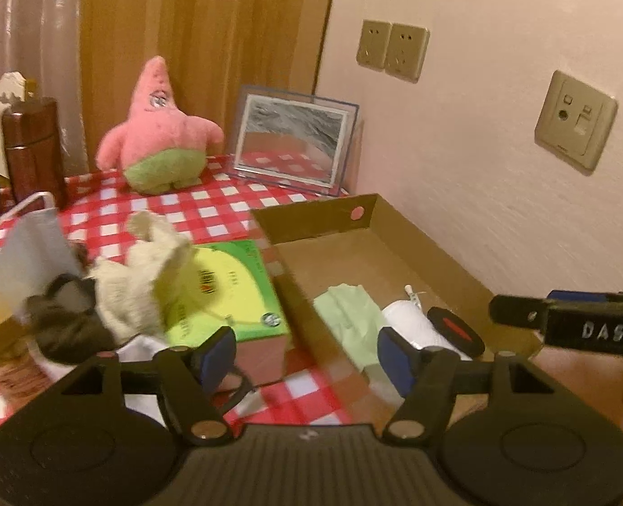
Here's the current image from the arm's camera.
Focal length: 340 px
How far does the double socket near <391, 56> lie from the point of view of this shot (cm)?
48.6

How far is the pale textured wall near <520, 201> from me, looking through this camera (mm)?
351

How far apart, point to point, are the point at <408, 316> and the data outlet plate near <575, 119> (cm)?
29.4

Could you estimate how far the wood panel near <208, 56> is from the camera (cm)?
56.6

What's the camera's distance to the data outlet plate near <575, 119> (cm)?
25.6

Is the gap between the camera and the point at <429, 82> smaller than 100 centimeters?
yep

